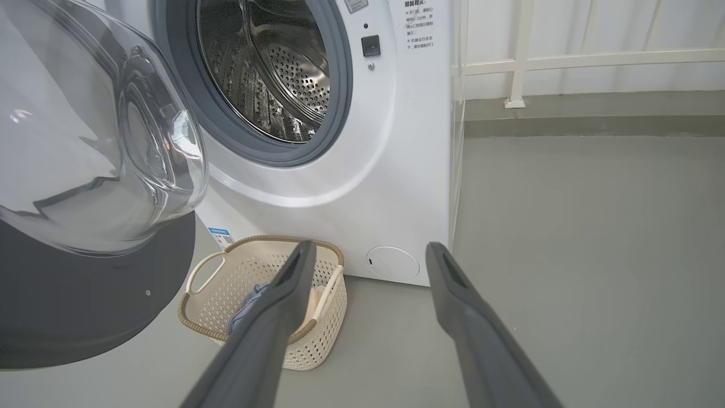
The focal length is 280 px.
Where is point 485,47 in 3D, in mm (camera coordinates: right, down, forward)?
(435, -541, 968)

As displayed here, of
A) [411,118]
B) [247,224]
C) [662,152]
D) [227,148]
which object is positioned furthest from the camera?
[662,152]

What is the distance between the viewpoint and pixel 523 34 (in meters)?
0.887

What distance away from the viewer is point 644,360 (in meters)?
0.394

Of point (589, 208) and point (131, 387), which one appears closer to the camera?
point (131, 387)

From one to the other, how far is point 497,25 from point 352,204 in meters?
0.877

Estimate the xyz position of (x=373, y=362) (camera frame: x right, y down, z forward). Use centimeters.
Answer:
(2.2, 27.0, 47.3)

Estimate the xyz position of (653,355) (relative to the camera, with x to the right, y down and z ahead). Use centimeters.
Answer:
(44.2, 23.0, 39.6)

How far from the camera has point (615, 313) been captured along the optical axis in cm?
46.0

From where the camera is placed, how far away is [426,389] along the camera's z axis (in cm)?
42.6

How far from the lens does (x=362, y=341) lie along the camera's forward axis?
0.506 meters

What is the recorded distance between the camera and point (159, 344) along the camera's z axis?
1.903ft

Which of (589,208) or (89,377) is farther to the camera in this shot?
(589,208)

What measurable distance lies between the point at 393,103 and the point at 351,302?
0.401m

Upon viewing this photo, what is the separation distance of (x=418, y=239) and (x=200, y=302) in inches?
16.38

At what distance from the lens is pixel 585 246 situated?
0.582 metres

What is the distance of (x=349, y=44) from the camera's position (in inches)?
13.26

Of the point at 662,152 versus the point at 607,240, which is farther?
the point at 662,152

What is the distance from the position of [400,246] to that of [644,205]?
62.6cm

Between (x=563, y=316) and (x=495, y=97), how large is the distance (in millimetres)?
866

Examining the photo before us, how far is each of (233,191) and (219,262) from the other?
15.0 cm

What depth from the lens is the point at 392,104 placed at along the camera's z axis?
35.7cm

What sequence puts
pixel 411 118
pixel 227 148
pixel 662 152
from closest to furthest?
pixel 411 118
pixel 227 148
pixel 662 152
